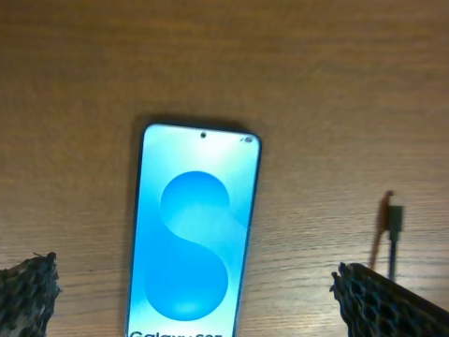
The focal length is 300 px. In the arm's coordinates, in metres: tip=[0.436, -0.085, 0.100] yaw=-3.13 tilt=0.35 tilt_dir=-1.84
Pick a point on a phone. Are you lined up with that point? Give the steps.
Phone: pixel (198, 162)
Going straight down, the gripper lands at: (185, 203)
Offset right in the image ≈ 0.008 m
Offset up in the image ≈ 0.026 m
Image right, in the arm's axes = (cos(yaw), sin(yaw)) = (cos(-3.13), sin(-3.13)) = (-1.000, -0.012)
Image up, in the arm's axes = (-sin(yaw), cos(yaw)) = (0.012, -1.000)
Move = offset right × image right + offset up × image up = 0.008 × (-1.000, -0.012) + 0.026 × (0.012, -1.000) = (-0.008, -0.026) m
Goal = tip + move = (0.436, -0.085) + (-0.008, -0.026) = (0.428, -0.111) m
Length of the move = √((-0.008)² + (-0.026)²) = 0.027 m
Lined up (within 0.02 m)? 0.027 ≥ 0.02, so no
